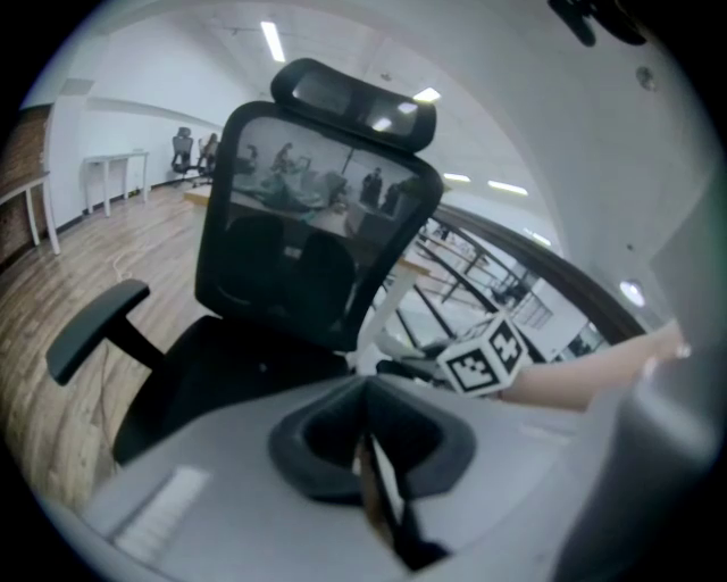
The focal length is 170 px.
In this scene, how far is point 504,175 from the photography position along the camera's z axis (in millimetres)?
2974

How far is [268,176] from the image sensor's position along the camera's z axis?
0.286 m

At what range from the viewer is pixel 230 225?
29.7 cm

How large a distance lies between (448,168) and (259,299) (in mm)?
6013

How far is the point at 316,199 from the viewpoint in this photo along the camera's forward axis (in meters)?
0.319

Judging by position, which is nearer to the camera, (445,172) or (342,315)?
(342,315)

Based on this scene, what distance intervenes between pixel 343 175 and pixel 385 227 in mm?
144

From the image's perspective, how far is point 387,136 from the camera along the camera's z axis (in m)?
0.284

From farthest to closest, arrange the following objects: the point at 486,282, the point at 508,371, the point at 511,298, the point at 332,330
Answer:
the point at 511,298 > the point at 486,282 > the point at 332,330 > the point at 508,371

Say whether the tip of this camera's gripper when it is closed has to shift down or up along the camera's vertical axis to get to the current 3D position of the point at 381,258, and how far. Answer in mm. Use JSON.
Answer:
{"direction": "up", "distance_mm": 130}

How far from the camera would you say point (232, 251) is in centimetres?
31.5

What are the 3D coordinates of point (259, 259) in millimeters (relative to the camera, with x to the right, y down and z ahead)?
(-230, -71, 335)

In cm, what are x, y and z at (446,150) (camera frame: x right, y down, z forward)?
(215.8, -371.1, 342.6)

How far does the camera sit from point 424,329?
181.3 cm

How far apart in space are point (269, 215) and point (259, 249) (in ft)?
0.249

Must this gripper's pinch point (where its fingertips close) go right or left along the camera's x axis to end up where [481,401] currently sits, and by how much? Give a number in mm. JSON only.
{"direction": "right", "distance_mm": 43}

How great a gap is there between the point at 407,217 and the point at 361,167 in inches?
5.79

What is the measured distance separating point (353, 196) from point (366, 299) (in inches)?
9.26

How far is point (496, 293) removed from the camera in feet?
10.932

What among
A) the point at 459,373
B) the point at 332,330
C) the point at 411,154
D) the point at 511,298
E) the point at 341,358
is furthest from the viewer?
the point at 511,298

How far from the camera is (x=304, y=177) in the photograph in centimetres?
30.2

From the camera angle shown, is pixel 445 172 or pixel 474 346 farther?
pixel 445 172

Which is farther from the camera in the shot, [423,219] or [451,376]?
[423,219]

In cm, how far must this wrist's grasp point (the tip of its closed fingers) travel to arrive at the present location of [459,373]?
13.5

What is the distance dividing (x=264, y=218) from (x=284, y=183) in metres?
0.085

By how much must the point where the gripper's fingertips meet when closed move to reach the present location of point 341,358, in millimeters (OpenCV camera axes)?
(-79, 152, 391)

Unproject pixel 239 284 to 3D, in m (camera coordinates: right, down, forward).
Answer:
(-0.294, -0.017, 0.347)
